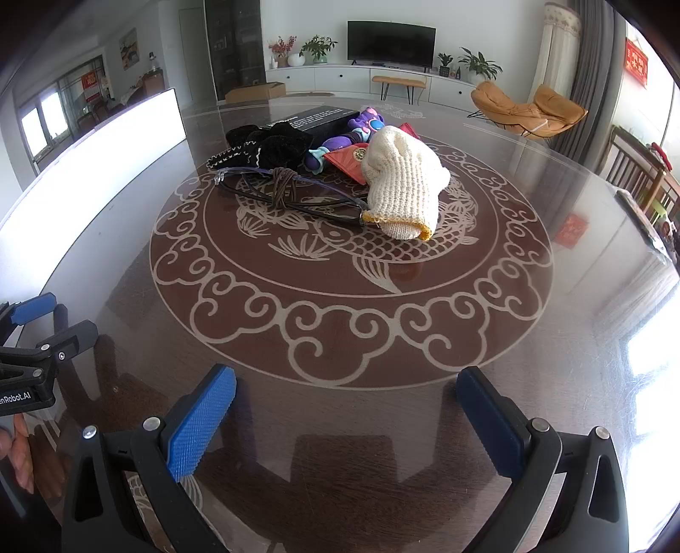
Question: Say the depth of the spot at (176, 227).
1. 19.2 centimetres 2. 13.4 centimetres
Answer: 1

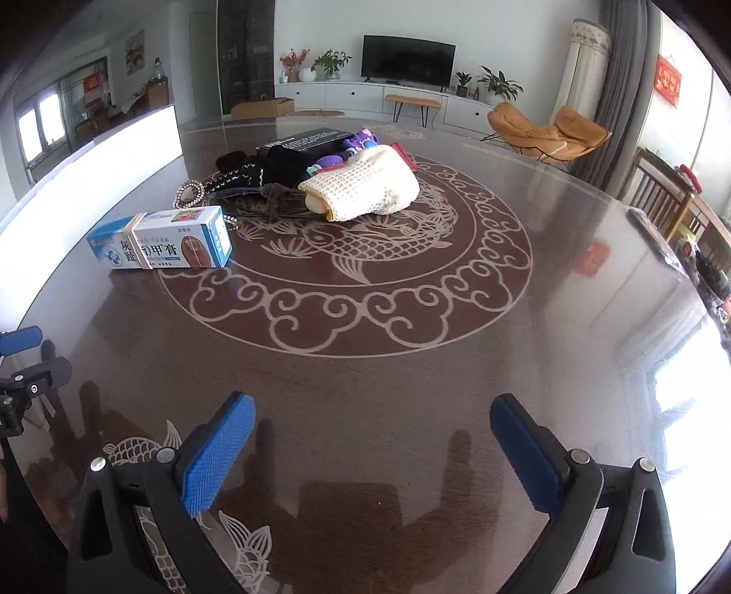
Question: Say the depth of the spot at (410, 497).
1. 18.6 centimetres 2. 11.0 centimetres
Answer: 2

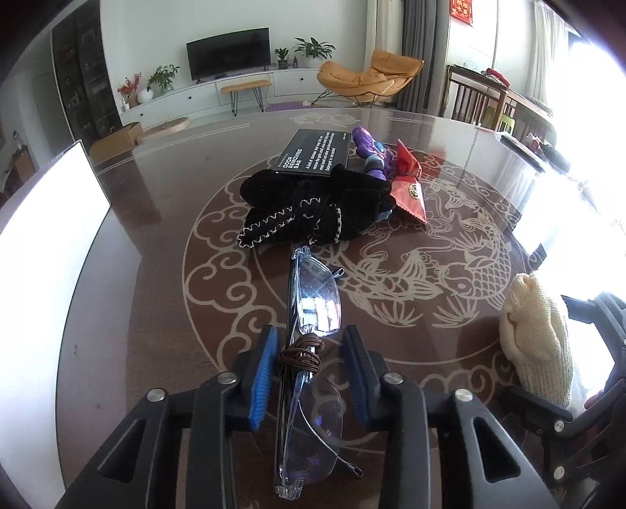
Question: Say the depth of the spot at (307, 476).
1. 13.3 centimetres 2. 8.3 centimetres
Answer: 2

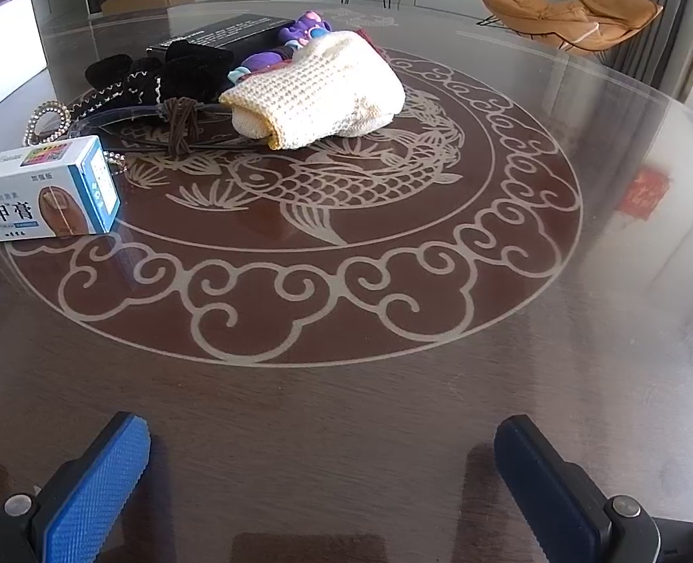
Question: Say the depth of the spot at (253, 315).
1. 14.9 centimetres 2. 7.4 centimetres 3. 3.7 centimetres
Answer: 1

